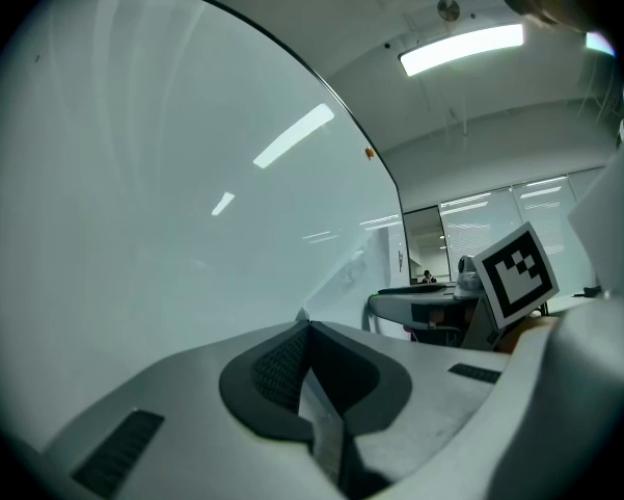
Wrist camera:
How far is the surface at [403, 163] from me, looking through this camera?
224.3 cm
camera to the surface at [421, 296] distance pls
14.2 cm
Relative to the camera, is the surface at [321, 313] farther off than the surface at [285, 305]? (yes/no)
yes
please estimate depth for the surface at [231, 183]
8.2 cm
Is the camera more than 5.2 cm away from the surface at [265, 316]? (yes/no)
yes
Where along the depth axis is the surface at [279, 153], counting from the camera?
11.4 cm
